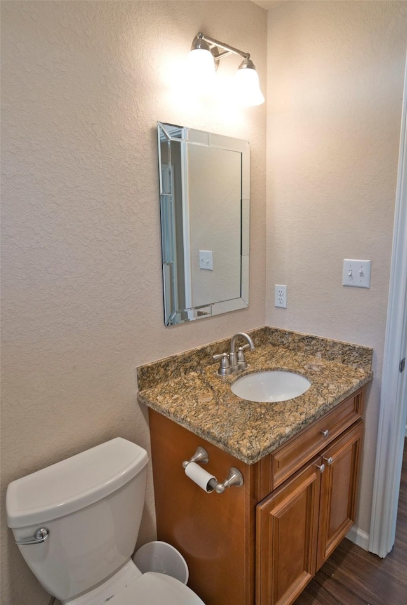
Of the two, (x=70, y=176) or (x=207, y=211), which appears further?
(x=207, y=211)

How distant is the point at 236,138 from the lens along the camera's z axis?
1603mm

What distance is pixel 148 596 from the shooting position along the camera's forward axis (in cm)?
114

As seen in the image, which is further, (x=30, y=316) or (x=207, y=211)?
(x=207, y=211)

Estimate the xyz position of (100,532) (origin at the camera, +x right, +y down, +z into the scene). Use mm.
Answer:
(-306, 686, 1066)

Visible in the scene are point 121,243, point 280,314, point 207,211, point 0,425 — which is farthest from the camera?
point 280,314

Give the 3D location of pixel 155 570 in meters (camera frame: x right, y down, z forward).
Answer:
(-0.19, 1.07, 1.42)

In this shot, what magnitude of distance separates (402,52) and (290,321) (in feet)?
3.82

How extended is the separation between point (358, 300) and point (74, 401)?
47.4 inches

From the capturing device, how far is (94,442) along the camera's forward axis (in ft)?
4.14

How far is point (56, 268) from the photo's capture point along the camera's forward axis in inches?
43.4

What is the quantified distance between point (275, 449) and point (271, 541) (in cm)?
31

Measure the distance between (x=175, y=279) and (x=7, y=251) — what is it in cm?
63

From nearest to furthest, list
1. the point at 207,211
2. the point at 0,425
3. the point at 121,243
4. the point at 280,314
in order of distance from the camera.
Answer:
1. the point at 0,425
2. the point at 121,243
3. the point at 207,211
4. the point at 280,314

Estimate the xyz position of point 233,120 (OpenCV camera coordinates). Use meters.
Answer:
(0.13, -0.80, 1.58)

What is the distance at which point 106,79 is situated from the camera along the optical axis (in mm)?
1152

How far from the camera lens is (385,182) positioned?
1403mm

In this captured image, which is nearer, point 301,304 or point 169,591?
point 169,591

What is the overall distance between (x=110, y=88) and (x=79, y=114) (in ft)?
0.50

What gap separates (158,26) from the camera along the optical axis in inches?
49.8

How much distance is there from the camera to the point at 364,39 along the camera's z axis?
138cm

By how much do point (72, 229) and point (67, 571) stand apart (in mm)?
1008

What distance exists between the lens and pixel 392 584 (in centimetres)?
149
